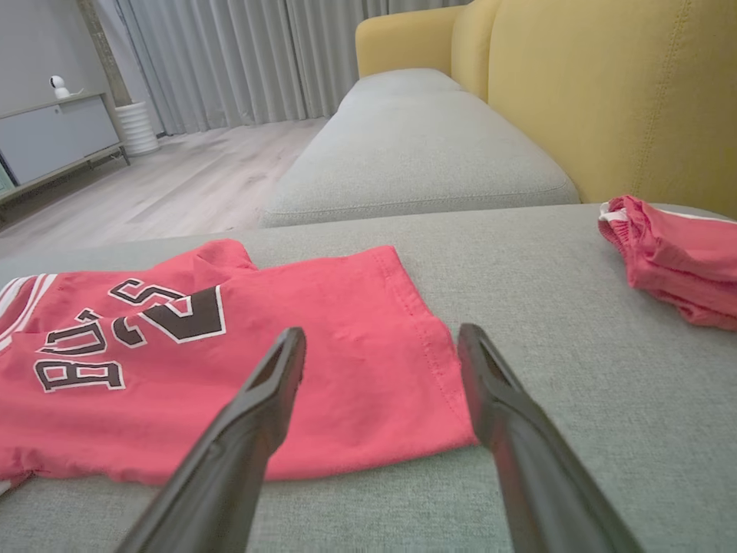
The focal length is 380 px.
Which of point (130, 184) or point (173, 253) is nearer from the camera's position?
point (173, 253)

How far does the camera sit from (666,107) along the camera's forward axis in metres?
0.474

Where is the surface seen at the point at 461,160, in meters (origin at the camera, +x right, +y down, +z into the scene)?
(0.162, -0.203, 0.674)

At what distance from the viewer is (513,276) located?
0.998 feet

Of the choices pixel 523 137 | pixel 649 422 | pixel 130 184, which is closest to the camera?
pixel 649 422

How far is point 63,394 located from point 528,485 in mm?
299

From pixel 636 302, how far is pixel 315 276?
0.236 metres

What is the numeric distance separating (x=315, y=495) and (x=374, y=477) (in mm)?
30

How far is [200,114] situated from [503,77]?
335.3cm

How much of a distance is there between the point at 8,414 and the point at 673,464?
1.260 ft

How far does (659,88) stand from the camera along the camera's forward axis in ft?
1.550

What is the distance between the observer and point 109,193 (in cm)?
221.5

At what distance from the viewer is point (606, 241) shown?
0.346 metres

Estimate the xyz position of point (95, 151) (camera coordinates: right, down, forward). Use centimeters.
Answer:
(-178.5, -81.5, 252.5)

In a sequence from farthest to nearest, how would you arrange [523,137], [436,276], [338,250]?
[523,137] > [338,250] > [436,276]

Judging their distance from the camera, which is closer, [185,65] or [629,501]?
[629,501]

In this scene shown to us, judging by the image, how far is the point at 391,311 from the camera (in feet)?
0.890

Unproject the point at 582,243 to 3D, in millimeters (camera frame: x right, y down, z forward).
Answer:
(196, -30, 344)

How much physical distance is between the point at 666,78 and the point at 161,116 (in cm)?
424.3

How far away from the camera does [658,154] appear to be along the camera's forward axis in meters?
0.502

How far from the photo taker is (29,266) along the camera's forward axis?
0.484m

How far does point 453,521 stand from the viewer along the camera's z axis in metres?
0.160
